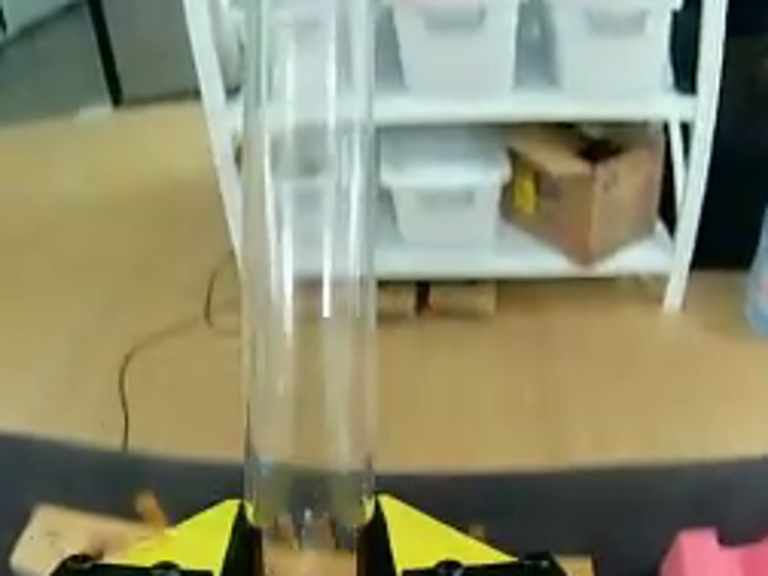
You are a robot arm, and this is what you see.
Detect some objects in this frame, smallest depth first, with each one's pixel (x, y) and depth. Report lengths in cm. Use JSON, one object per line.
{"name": "brown cardboard box", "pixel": [592, 196], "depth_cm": 136.0}
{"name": "white plastic bin", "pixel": [443, 184], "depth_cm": 144.8}
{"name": "white metal shelf", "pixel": [513, 254], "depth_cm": 155.2}
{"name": "wooden block", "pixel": [452, 300], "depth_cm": 164.1}
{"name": "wooden block", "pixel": [394, 300], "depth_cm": 167.1}

